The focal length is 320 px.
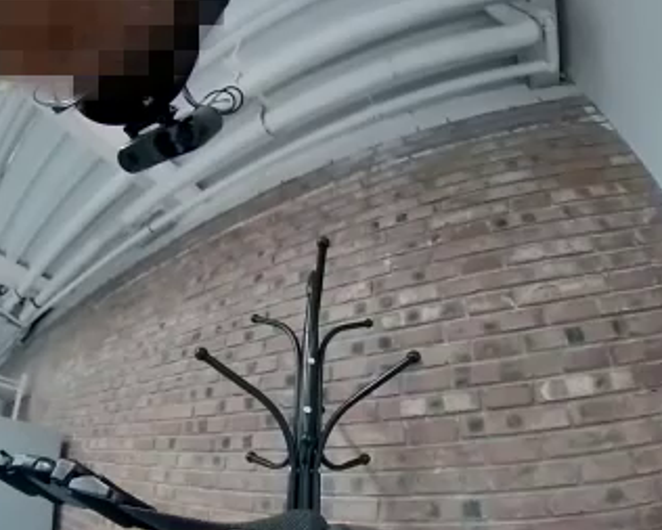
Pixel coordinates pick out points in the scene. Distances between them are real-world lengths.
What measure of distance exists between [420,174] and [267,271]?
62.7 cm

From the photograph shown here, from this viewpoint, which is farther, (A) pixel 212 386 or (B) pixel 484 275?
(A) pixel 212 386

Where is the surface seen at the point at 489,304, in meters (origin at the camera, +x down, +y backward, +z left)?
(0.081, -0.731, -0.386)

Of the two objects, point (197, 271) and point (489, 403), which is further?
point (197, 271)

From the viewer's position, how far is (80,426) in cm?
124.7

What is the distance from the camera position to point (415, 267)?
0.89 m

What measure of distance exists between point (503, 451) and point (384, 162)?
3.411 feet

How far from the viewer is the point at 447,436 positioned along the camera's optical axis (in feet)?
1.93

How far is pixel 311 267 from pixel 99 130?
1277mm

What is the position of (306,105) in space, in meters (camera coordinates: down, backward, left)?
(-0.571, -1.144, 0.081)

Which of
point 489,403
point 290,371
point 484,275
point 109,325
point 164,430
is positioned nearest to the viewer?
point 489,403

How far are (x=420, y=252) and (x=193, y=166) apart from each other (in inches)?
39.59

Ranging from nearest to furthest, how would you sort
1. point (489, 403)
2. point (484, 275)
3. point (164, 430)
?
1. point (489, 403)
2. point (484, 275)
3. point (164, 430)

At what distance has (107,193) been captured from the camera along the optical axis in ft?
4.44

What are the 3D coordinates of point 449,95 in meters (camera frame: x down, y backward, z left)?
(-0.675, -1.207, -0.446)

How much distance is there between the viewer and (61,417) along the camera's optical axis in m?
1.40

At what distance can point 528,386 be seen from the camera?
22.88 inches

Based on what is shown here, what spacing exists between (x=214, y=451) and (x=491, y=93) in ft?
5.46

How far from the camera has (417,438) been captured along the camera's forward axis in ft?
2.00

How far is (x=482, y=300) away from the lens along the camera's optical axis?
744 millimetres

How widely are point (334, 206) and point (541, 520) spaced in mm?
1115

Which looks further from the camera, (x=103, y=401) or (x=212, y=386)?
(x=103, y=401)

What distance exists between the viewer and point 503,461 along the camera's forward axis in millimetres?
509
